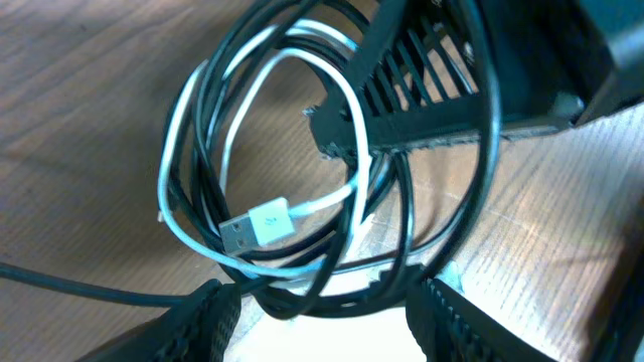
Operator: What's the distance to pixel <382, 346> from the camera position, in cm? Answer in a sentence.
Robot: Measured from the camera, pixel <382, 346> is 21.5 centimetres away.
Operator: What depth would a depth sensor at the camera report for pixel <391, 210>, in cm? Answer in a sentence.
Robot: The depth at pixel <391, 210> is 23.1 centimetres.
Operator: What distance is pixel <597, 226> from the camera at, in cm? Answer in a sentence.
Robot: From the lens, pixel <597, 226> is about 25.6 centimetres away.
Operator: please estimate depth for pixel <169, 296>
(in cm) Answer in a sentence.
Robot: The distance from the camera to pixel <169, 296> comes out to 19.6 centimetres.
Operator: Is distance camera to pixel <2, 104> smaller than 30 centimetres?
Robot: Yep
